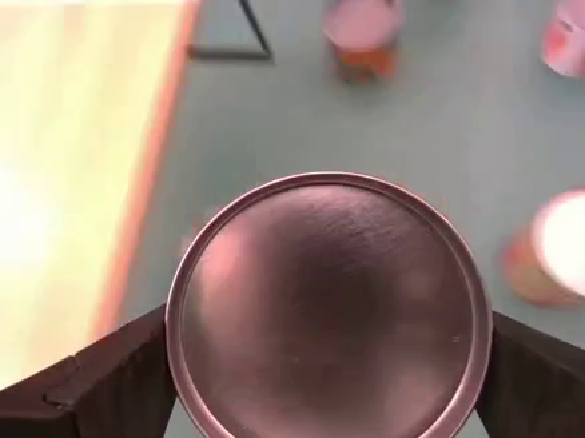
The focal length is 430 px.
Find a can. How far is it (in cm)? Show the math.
Position in the image: (329, 321)
Opposite edges: (167, 326), (492, 326)
Apparent span = 492 − 167 = 325 px
Real span ≈ 6.7 cm
Distance from the camera = focal length × real span / apparent span = 430 × 6.7 / 325 = 8.9 cm
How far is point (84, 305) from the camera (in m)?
0.26
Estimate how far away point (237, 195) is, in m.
0.41
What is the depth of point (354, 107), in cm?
40.2
